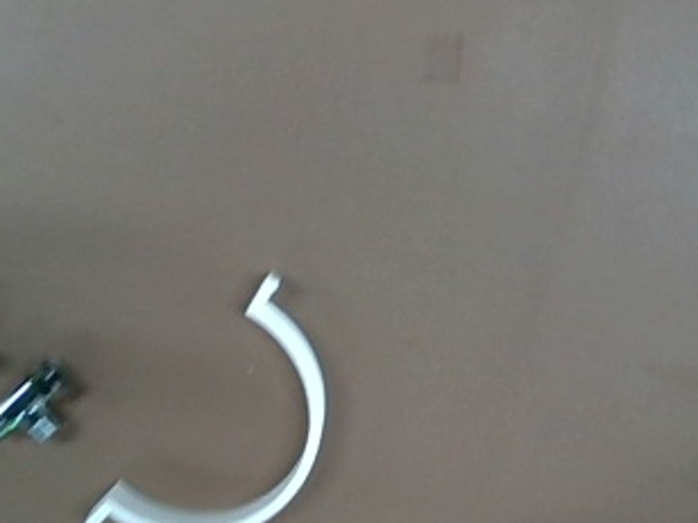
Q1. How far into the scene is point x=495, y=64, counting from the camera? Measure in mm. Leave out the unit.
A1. 521

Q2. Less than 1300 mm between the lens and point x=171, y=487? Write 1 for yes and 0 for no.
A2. 1

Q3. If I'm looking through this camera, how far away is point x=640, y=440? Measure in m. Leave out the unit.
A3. 0.550

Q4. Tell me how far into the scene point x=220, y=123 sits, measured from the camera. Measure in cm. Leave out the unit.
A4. 52.8

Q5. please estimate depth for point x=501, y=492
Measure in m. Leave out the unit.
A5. 0.555

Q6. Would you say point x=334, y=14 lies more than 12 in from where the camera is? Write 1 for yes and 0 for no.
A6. 1

